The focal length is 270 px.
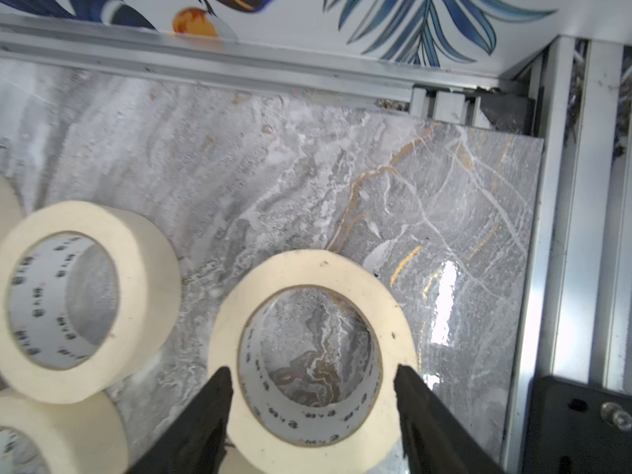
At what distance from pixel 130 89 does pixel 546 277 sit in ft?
1.096

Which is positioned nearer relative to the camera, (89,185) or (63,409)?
(63,409)

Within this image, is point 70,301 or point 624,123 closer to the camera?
point 624,123

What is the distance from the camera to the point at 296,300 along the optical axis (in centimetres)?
18.8

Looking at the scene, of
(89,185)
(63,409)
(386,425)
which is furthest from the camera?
(89,185)

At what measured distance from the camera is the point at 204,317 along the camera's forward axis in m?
0.195

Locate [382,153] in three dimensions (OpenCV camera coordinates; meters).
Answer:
(0.047, -0.056, 0.187)

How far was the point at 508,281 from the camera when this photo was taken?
17.2cm

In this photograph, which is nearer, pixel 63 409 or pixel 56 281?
pixel 63 409

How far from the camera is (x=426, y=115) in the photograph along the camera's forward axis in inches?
8.13

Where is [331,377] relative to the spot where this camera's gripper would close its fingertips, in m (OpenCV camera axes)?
(0.010, 0.039, 0.084)

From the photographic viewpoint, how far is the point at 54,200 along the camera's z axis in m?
0.217

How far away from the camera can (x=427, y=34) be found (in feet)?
0.674

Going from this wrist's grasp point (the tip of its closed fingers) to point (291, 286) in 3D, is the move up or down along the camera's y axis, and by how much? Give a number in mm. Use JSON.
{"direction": "up", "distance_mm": 24}

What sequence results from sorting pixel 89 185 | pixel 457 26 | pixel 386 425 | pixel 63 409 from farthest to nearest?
pixel 89 185, pixel 457 26, pixel 63 409, pixel 386 425

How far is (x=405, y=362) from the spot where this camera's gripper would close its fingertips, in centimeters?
6.0

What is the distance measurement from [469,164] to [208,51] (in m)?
0.247

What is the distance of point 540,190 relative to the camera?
0.579 feet

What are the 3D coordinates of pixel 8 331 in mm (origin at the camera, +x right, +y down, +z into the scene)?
(-197, 57, 171)

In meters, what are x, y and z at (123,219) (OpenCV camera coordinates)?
(-0.126, -0.011, 0.174)

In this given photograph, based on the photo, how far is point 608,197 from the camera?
0.566 feet

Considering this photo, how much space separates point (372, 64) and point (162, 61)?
0.624ft

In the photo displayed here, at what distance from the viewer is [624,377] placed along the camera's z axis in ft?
0.529

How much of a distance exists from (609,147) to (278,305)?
0.796 feet

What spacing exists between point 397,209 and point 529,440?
0.501 ft

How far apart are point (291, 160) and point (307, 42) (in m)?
0.118

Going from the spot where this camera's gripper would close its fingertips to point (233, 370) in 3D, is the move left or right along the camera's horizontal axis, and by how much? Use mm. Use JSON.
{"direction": "left", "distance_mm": 46}
